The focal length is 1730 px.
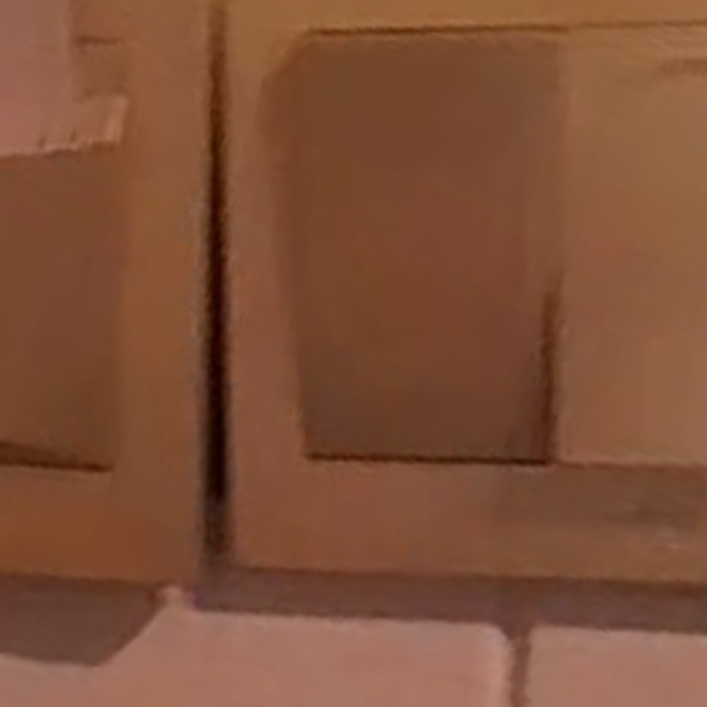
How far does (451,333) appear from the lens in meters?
0.225

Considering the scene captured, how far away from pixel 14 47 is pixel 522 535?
0.303 ft

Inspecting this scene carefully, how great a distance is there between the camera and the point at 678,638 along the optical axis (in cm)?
23.8

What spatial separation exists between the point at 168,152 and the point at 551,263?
51 millimetres

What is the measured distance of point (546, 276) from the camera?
0.730ft

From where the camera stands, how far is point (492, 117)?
0.221 m

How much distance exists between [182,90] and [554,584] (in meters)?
0.083

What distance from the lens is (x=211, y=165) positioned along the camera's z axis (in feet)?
0.738

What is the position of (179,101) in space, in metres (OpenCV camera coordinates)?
(-0.022, -0.032, 0.222)

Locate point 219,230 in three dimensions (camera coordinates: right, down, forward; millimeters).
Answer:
(-17, -16, 226)

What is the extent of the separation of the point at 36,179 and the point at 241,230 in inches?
1.09

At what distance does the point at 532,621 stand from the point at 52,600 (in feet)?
0.221

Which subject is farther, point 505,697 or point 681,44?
point 505,697

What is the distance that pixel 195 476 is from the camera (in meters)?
0.233

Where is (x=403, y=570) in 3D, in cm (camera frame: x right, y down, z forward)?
(0.7, 3.0, 23.8)

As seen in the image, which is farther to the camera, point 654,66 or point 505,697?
point 505,697

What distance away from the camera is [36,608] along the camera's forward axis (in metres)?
0.244

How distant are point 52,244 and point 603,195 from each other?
0.071 metres

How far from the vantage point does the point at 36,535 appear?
238mm

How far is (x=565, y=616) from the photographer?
0.782 feet
